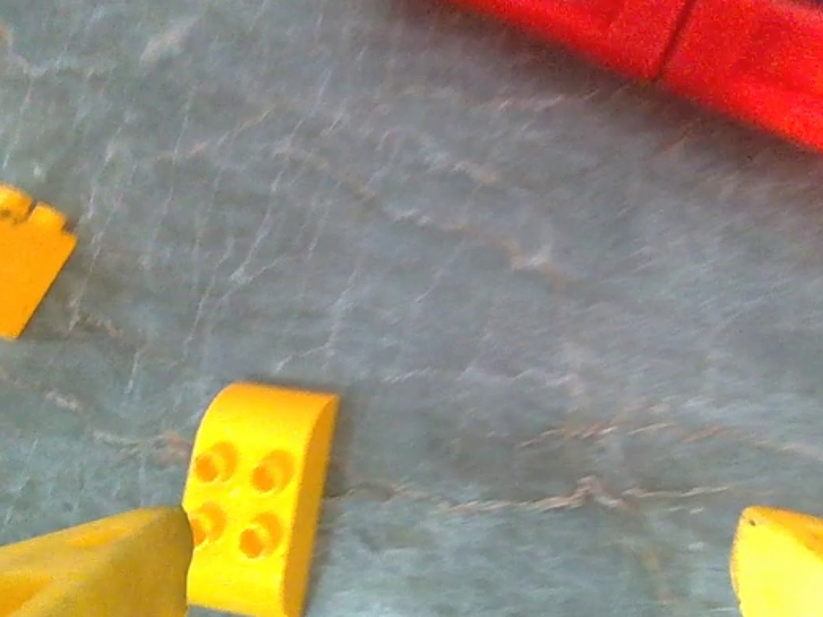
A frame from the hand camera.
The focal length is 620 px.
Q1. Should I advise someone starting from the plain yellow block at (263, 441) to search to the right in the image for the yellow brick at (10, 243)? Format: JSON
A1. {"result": "no"}

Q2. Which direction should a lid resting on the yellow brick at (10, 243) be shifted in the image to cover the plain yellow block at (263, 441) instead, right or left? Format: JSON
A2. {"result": "right"}

